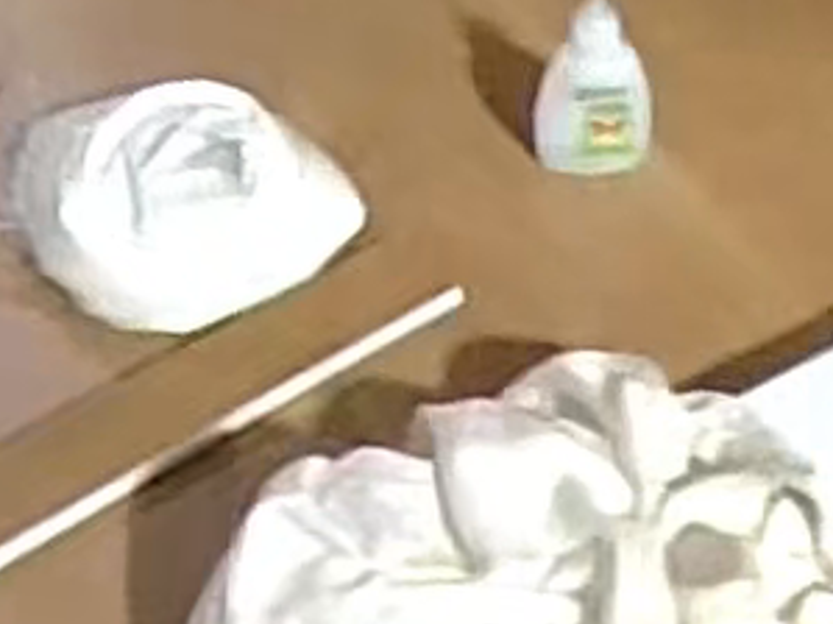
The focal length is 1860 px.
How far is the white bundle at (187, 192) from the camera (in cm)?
64.0
